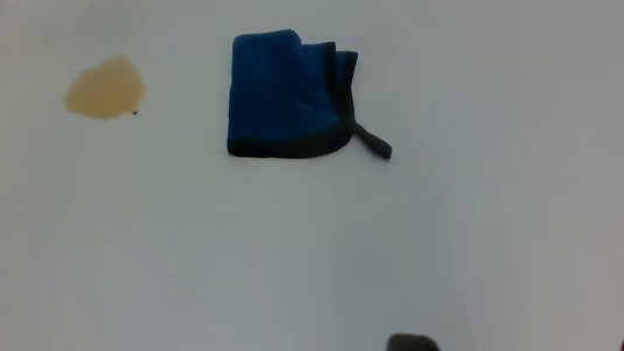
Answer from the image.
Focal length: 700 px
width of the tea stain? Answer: It measures about 6.9 cm.
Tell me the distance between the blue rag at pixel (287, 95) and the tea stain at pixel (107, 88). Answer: I get 15.7 cm.
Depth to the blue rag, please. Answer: Depth: 59.0 cm.
